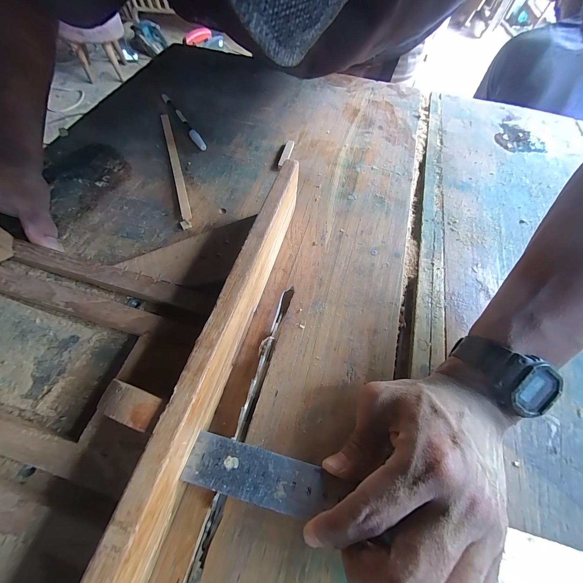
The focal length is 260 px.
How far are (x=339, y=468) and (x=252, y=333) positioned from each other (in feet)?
0.396

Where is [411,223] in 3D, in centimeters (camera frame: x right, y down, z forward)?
(14.6, -8.3, 31.9)

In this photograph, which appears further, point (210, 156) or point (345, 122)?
point (345, 122)

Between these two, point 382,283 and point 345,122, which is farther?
point 345,122

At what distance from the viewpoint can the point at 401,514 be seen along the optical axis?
0.128 m

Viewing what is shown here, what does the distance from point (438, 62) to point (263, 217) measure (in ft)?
4.577

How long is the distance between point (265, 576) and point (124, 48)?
8.601ft

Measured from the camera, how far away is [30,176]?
10.42 inches

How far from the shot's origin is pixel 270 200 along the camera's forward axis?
228 millimetres

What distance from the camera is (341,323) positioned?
24.4cm

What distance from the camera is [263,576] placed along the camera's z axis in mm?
161

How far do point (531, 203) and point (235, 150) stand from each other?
39.0 centimetres

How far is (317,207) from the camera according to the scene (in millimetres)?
313

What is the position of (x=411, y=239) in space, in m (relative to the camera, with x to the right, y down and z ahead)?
(0.139, -0.061, 0.303)

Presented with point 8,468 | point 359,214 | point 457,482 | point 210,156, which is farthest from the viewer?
point 210,156

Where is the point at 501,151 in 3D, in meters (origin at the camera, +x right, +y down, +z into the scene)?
(0.308, -0.206, 0.383)

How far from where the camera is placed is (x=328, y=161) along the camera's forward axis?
35.3 centimetres

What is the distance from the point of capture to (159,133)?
35.6cm

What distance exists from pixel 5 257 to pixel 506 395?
408 millimetres

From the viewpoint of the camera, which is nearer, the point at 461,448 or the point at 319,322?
the point at 461,448

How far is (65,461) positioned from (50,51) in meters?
0.414

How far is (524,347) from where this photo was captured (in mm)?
170

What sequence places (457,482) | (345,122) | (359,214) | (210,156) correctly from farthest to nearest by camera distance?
(345,122)
(210,156)
(359,214)
(457,482)
